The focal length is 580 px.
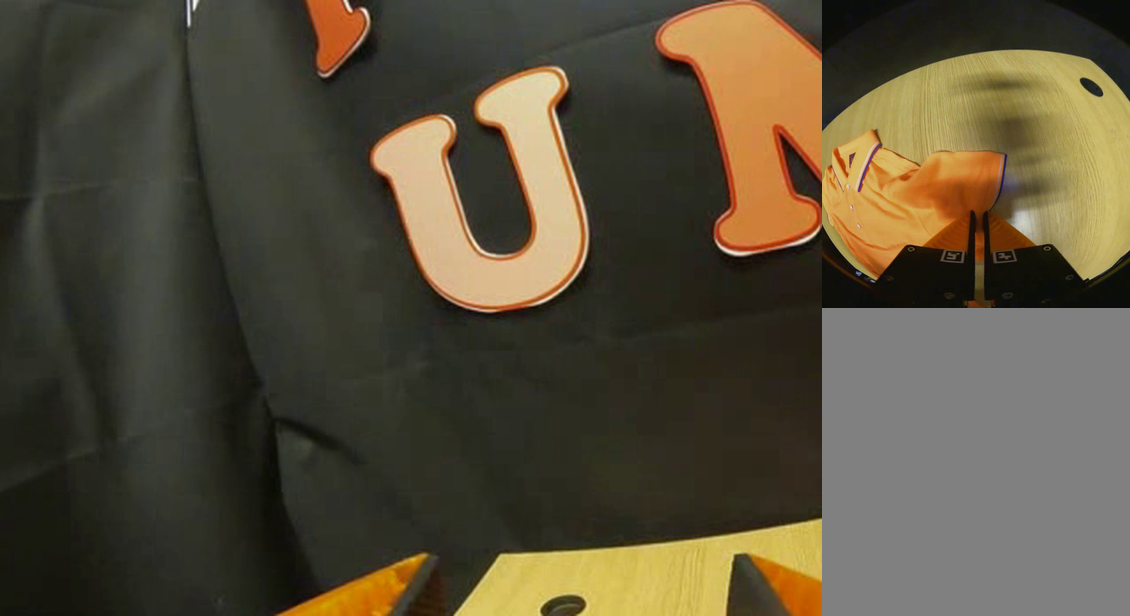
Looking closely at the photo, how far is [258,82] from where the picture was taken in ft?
2.640

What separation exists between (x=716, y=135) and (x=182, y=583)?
3.047 ft

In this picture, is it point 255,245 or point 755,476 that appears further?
point 255,245

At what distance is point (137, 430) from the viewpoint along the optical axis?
718 millimetres

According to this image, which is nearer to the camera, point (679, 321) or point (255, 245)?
point (679, 321)

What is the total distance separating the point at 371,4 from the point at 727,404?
73.4 centimetres

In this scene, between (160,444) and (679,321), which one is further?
(160,444)

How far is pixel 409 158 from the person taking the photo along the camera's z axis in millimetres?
663

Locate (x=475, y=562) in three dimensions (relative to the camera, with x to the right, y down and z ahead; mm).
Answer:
(72, 418, 748)

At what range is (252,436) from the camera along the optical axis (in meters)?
0.814

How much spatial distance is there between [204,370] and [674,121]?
70.8 centimetres

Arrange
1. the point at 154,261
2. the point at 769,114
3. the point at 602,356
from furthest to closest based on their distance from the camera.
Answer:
1. the point at 154,261
2. the point at 602,356
3. the point at 769,114

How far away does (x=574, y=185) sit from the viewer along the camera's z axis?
560mm

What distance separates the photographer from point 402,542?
0.783m

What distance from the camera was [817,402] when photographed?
465mm

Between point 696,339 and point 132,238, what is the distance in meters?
0.776

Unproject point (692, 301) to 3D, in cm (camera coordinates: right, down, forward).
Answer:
(28.1, -0.8, 52.0)

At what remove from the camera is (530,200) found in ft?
1.941

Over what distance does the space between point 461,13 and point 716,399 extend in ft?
1.931

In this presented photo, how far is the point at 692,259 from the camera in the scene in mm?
512

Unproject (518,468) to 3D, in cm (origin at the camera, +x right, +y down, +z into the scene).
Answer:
(12.7, 22.9, 67.5)

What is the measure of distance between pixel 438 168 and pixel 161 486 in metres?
0.606

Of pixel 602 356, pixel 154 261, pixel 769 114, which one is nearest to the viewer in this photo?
pixel 769 114
